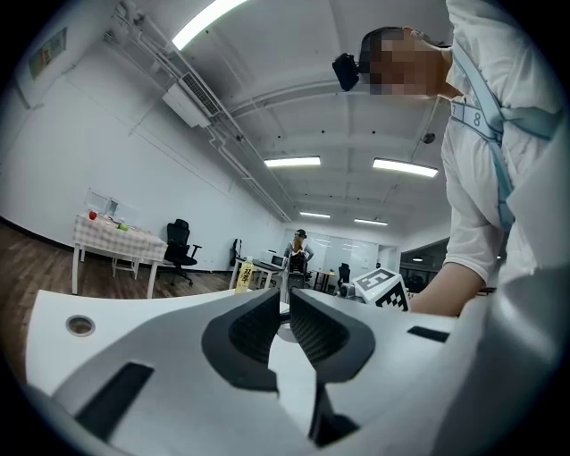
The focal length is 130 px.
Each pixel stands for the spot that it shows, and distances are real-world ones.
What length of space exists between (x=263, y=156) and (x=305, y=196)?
2619 mm

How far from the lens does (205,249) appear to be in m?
3.056

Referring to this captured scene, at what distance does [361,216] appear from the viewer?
522.5cm

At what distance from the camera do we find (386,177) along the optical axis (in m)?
3.155

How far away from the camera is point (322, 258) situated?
5360 millimetres

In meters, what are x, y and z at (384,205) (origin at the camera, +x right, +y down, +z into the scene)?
(3.863, -0.869, 4.507)

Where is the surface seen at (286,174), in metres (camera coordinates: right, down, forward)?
(0.047, -1.845, 4.473)

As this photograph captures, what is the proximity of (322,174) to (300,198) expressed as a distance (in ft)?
6.368

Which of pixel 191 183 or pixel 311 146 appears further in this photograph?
pixel 311 146

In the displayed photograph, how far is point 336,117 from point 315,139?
719mm

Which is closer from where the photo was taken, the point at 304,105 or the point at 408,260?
the point at 304,105

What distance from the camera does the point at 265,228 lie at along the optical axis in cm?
541.6

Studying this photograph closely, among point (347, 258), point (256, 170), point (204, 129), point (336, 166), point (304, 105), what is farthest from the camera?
point (347, 258)

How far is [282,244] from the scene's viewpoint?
6113 mm

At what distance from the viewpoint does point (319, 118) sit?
2.173 meters

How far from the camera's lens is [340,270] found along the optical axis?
14.633 feet

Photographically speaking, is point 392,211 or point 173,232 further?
point 392,211

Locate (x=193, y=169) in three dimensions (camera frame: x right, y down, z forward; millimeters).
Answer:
(-1984, -1263, 2449)

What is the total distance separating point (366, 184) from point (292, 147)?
2578 millimetres

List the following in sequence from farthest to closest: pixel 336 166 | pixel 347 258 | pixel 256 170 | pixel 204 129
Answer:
pixel 347 258, pixel 256 170, pixel 336 166, pixel 204 129

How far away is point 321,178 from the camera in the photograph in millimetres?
4183

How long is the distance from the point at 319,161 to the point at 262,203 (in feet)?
10.014

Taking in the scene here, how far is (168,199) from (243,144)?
215.9 centimetres
